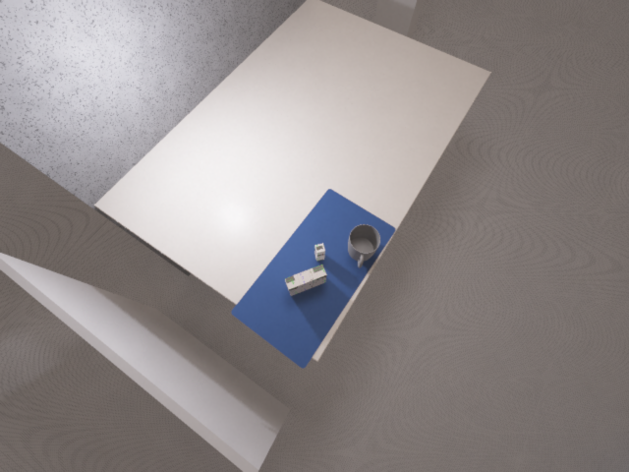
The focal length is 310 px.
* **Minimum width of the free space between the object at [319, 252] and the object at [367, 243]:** 74 millimeters
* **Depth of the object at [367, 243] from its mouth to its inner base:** 86 millimeters
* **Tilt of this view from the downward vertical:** 22°
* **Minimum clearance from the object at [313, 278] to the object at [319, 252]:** 39 millimeters
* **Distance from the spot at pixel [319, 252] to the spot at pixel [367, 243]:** 175 millimeters
